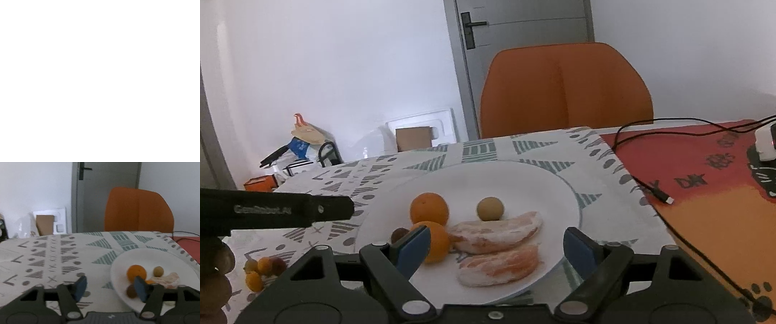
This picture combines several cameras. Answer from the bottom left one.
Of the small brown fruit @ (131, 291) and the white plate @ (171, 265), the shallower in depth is the small brown fruit.
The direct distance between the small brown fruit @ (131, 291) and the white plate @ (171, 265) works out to 14.6 centimeters.
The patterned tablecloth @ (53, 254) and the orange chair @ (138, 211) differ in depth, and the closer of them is the patterned tablecloth.
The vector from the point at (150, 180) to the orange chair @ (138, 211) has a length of 85.2 centimeters.
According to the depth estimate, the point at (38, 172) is 123.0 centimeters from the camera.
